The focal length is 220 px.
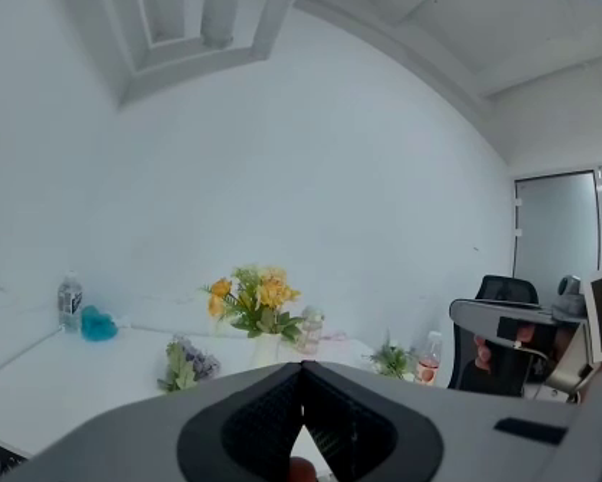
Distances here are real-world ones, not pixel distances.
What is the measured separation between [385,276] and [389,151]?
2.218 ft

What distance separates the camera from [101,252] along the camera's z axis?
2.028ft

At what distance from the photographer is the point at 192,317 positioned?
29.09 inches

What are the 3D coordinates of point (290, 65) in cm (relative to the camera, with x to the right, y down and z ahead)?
(-4.8, -85.2, 89.3)

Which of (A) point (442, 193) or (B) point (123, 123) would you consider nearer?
(B) point (123, 123)

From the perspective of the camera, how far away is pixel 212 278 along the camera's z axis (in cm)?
77.2

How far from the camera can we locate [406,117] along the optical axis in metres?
1.17

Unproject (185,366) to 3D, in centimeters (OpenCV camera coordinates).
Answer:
(-25.4, 27.4, 39.9)

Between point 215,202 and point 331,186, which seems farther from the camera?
point 331,186

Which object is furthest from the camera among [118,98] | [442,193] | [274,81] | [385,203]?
[442,193]

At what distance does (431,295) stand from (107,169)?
69.21 inches

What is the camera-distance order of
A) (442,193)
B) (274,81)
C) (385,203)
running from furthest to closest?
(442,193) → (385,203) → (274,81)

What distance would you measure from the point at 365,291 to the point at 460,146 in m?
1.39

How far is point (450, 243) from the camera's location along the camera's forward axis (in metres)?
1.30

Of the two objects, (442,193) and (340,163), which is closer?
(340,163)

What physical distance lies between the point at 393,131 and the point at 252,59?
82.7cm

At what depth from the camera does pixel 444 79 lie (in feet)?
5.25

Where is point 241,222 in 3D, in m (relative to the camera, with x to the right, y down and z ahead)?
(-0.229, -0.073, 0.814)

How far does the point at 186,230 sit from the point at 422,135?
56.50 inches

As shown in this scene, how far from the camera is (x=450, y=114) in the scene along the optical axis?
53.99 inches

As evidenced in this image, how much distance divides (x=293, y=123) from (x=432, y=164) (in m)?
0.94

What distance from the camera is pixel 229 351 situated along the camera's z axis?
0.67 m

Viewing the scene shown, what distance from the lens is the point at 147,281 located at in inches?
26.89
